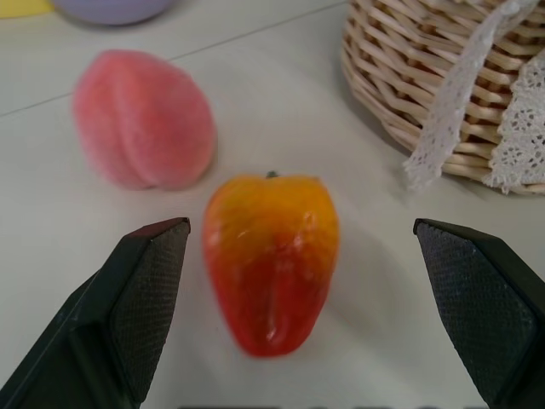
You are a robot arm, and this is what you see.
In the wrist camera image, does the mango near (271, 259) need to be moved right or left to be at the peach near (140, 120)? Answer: left
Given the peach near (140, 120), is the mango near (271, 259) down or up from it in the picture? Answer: down
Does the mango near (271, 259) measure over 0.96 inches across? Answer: yep
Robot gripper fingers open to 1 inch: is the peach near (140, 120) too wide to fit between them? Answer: yep
